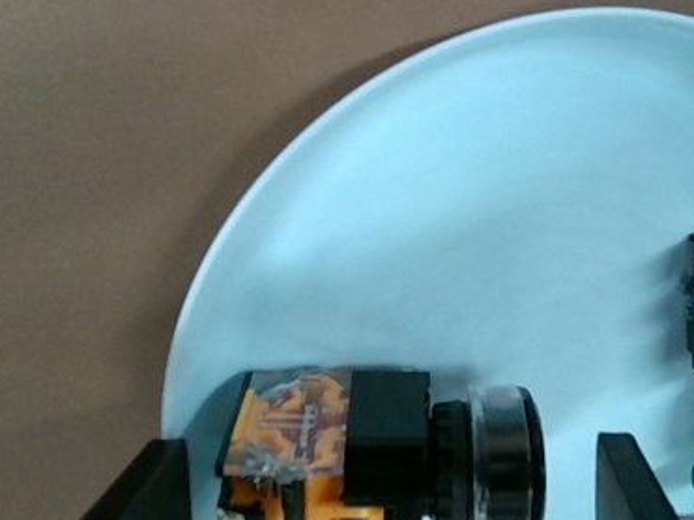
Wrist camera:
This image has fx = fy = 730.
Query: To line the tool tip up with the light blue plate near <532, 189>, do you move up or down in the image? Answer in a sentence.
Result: It's up.
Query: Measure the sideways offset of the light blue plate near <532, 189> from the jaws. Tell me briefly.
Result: Around 3.2cm to the right.
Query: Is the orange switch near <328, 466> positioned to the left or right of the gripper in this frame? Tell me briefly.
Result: Left.
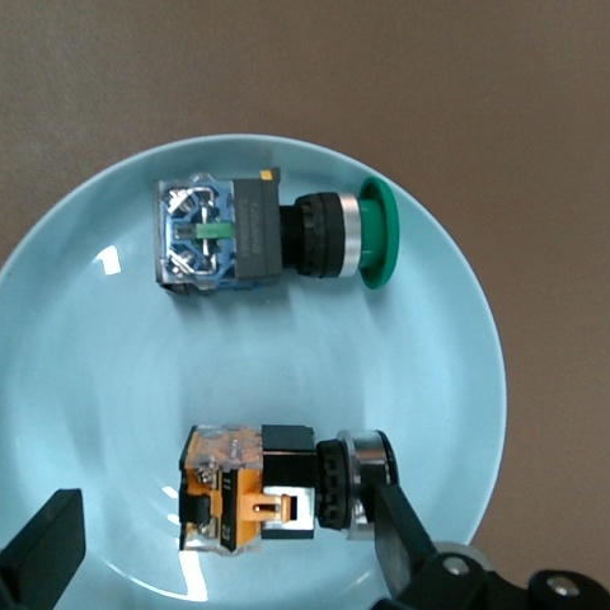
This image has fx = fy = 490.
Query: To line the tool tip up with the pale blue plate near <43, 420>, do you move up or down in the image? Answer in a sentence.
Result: It's up.
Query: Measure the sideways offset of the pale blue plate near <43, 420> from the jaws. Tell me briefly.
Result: Around 6.6cm to the left.
